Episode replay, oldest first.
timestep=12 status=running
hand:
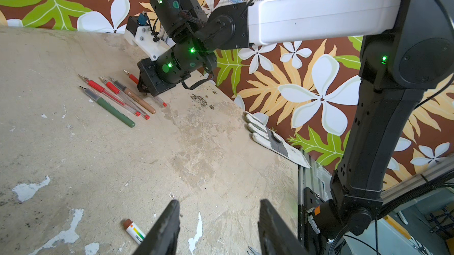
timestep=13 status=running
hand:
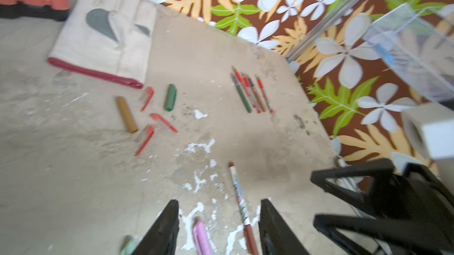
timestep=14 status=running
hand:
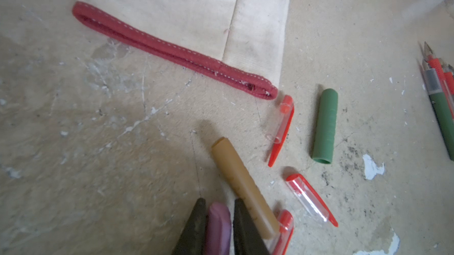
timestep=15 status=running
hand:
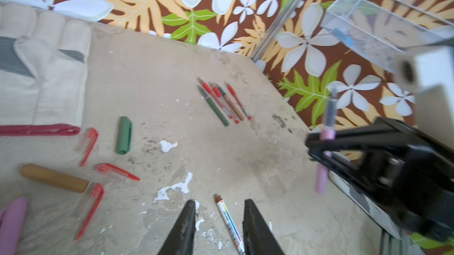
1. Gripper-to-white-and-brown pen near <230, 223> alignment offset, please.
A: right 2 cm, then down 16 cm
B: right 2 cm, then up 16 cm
A: right 2 cm, then down 16 cm
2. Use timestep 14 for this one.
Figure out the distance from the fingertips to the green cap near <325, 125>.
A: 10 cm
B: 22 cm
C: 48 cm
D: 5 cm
A: 10 cm
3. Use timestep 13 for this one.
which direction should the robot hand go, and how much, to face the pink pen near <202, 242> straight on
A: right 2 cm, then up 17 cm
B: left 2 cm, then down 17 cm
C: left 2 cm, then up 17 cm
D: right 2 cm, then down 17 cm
B: left 2 cm, then down 17 cm
